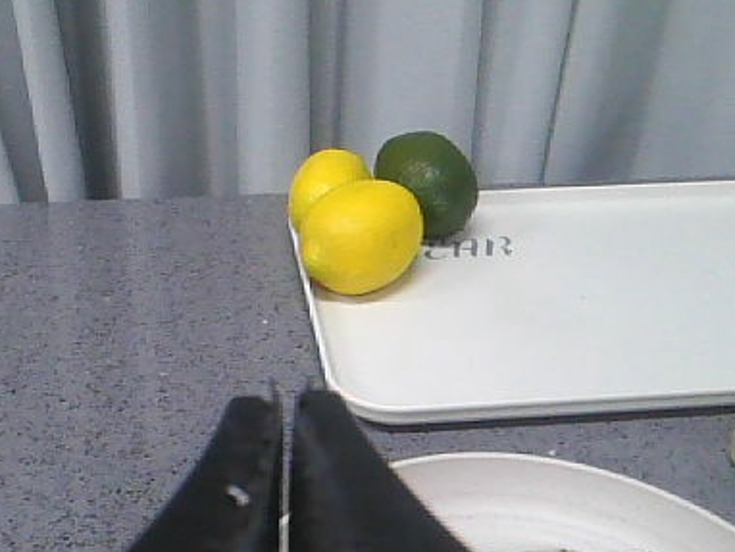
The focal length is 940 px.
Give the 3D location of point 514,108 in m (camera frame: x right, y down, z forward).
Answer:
(0.112, -0.128, 0.730)

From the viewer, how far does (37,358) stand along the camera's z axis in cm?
49.6

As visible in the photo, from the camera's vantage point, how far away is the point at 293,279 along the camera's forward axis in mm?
585

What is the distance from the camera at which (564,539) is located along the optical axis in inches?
14.67

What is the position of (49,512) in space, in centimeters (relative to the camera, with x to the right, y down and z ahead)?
(-13.2, 9.8, 38.7)

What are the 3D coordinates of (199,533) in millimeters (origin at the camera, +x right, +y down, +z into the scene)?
(-15, 23, 83)

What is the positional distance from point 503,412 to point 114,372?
7.80 inches

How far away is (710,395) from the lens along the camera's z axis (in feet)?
1.510

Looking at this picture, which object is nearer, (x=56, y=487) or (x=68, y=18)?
(x=56, y=487)

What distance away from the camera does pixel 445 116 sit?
0.717 m

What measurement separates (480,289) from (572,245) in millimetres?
95

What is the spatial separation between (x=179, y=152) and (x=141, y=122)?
0.151 ft

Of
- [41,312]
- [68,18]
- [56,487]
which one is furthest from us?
[68,18]

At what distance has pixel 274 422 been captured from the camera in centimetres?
11.6

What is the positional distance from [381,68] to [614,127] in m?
0.205

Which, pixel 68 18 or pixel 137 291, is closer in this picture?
pixel 137 291

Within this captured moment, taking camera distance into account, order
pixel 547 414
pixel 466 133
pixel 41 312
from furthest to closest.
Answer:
1. pixel 466 133
2. pixel 41 312
3. pixel 547 414

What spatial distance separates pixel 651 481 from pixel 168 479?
20.7 cm

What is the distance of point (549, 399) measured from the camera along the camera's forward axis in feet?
1.469

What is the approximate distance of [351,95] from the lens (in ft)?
2.418

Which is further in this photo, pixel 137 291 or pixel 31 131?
pixel 31 131

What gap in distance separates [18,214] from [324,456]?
62.8 centimetres

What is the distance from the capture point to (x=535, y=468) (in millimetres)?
384
